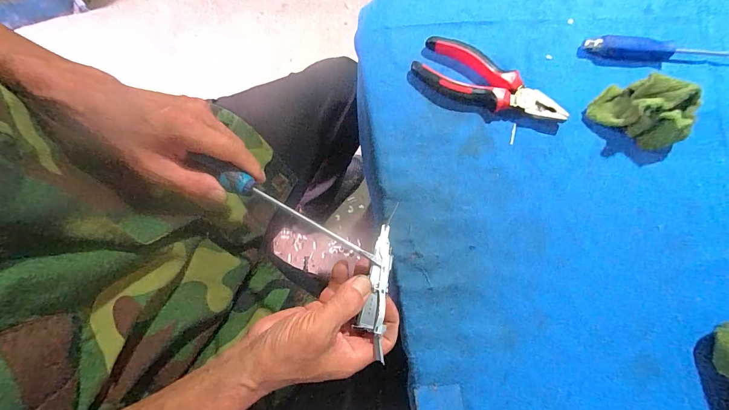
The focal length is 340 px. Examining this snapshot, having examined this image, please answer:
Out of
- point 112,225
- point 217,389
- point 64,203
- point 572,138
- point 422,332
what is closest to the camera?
point 64,203

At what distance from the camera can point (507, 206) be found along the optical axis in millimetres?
339

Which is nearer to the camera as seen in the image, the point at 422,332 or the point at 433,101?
the point at 422,332

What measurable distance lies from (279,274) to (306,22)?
35.38 inches

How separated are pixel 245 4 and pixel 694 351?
128.6 centimetres

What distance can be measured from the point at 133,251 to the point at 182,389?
121 millimetres

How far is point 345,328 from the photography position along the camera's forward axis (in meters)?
0.318

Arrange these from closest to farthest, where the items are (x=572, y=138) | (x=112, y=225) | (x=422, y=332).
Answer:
(x=112, y=225) → (x=422, y=332) → (x=572, y=138)

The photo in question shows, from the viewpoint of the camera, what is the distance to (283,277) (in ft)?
1.578

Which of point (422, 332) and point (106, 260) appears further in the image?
point (422, 332)

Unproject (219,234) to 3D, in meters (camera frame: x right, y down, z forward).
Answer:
(-0.166, 0.034, 0.391)

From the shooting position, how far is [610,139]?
13.86 inches

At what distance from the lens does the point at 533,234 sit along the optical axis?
13.14 inches

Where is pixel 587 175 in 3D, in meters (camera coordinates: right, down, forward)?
(0.228, -0.031, 0.348)

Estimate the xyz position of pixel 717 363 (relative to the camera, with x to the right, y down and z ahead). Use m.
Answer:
(0.314, 0.141, 0.303)

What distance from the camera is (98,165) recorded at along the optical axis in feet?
1.132

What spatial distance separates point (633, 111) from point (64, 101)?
51.2 cm

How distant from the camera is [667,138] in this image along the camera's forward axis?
329 mm

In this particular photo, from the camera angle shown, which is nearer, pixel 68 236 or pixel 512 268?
pixel 68 236

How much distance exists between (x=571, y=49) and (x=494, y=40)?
8.3 centimetres

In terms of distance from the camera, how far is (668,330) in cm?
32.1

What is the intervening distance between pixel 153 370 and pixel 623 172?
1.662 ft

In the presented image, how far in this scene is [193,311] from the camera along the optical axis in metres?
0.350
